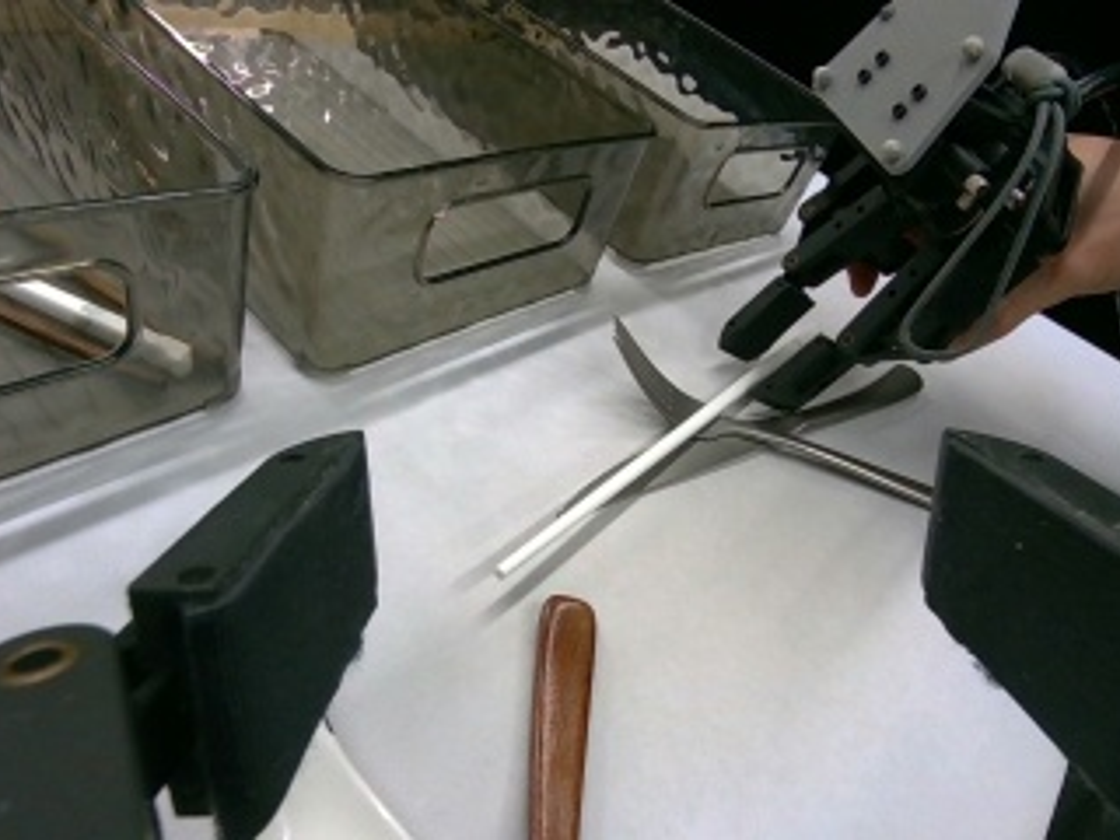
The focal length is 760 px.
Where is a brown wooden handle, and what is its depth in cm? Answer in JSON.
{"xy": [568, 621], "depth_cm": 20.9}
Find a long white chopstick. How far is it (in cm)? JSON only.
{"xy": [764, 365], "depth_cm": 33.4}
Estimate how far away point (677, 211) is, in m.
0.361
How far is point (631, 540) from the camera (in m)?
0.250
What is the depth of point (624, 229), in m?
0.367
